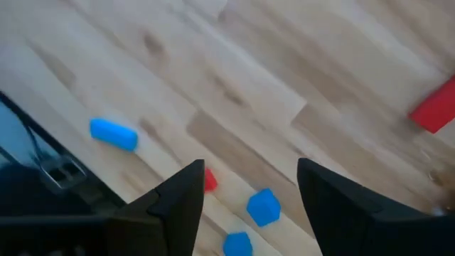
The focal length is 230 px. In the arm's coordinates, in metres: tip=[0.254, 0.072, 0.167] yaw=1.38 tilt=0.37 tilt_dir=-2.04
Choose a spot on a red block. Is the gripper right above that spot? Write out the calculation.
Red block: pixel (210, 180)
Going straight down, the gripper lands at: (294, 107)
Gap right in the image ≈ -0.104 m
Gap up in the image ≈ -0.106 m
Image right, in the arm's axes = (cos(yaw), sin(yaw)) = (cos(1.38), sin(1.38)) = (0.190, 0.982)
Image up, in the arm's axes = (-sin(yaw), cos(yaw)) = (-0.982, 0.190)
Move = gap right · image right + gap up · image up = -0.104 · (0.190, 0.982) + (-0.106) · (-0.982, 0.190) = (0.084, -0.122) m
Target = tip + move = (0.254, 0.072) + (0.084, -0.122) = (0.338, -0.050) m
Distance to move = √(0.084² + (-0.122)²) = 0.148 m
Lined up (within 0.02 m)? 0.148 ≥ 0.02, so no
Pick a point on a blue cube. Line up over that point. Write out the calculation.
Blue cube: pixel (263, 207)
Going straight down, the gripper lands at: (294, 107)
Gap right in the image ≈ -0.026 m
Gap up in the image ≈ -0.119 m
Image right, in the arm's axes = (cos(yaw), sin(yaw)) = (cos(1.38), sin(1.38)) = (0.190, 0.982)
Image up, in the arm's axes = (-sin(yaw), cos(yaw)) = (-0.982, 0.190)
Move = gap right · image right + gap up · image up = -0.026 · (0.190, 0.982) + (-0.119) · (-0.982, 0.190) = (0.112, -0.048) m
Target = tip + move = (0.254, 0.072) + (0.112, -0.048) = (0.366, 0.024) m
Distance to move = √(0.112² + (-0.048)²) = 0.122 m
Lined up before moving (within 0.02 m)? 0.122 ≥ 0.02, so no
